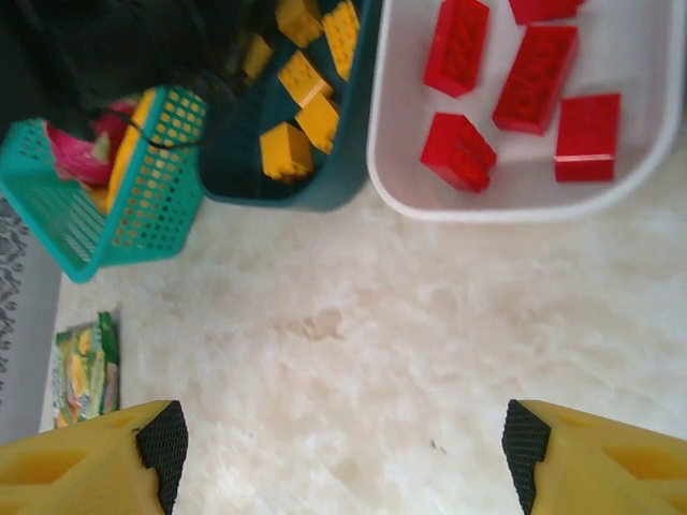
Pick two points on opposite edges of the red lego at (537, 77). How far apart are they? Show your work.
Real size: about 3.5 cm
Endpoints: (512, 68), (563, 87)
Size in pixels = sqrt((563 - 512)^2 + (87 - 68)^2) = 54 px
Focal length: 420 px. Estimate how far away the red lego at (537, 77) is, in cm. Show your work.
Depth = focal length * real size / size in pixels = 420 * 3.5 / 54 = 27.2 cm
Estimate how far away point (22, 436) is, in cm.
64.1
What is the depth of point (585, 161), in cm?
24.6
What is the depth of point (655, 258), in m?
0.236
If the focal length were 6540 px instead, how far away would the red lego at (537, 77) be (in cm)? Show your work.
Depth = focal length * real size / size in pixels = 6540 * 3.5 / 54 = 423.9 cm
